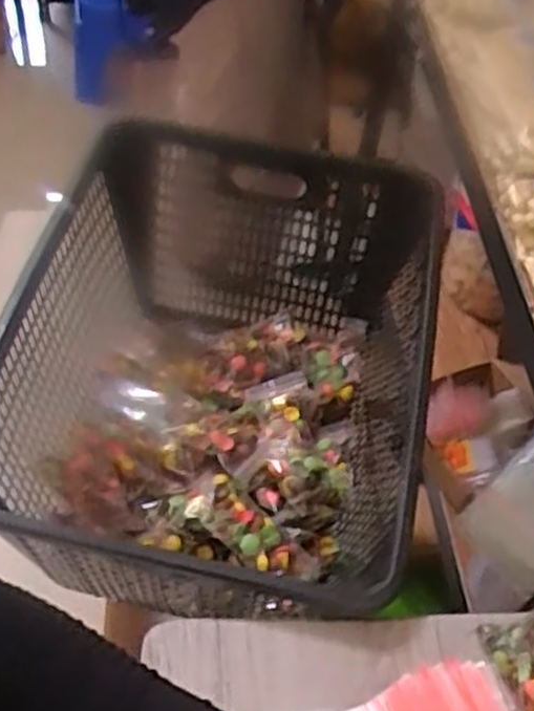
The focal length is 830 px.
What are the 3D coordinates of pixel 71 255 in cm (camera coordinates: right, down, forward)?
(-24.3, -12.4, 102.1)

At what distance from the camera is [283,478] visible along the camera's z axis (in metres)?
0.94

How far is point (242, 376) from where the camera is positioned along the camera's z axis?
3.565 feet

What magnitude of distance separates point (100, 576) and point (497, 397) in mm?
583

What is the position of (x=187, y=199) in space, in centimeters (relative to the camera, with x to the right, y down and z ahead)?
(-11.0, -21.4, 113.8)

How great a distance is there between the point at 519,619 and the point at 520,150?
0.45m

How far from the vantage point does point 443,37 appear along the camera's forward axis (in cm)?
112.1

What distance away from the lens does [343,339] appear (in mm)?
1178

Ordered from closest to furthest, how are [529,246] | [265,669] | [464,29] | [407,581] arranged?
1. [265,669]
2. [529,246]
3. [464,29]
4. [407,581]

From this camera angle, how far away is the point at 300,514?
925 millimetres

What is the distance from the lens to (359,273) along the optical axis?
44.84 inches

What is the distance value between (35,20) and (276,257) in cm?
181.3

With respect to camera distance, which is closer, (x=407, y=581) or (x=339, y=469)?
(x=339, y=469)

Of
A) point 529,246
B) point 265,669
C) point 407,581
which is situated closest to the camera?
point 265,669

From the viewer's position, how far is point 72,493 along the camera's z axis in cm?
90.9

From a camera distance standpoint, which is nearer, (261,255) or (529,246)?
(529,246)

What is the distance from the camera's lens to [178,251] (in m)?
1.19

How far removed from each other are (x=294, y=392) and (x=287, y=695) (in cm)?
44.3

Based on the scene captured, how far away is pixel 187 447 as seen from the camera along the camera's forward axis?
3.076 ft

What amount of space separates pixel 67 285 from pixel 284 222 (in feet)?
0.99

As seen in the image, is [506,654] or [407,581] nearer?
[506,654]

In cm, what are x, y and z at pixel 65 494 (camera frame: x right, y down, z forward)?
(-22.4, 15.4, 91.1)

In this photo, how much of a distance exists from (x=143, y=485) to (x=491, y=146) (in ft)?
1.74
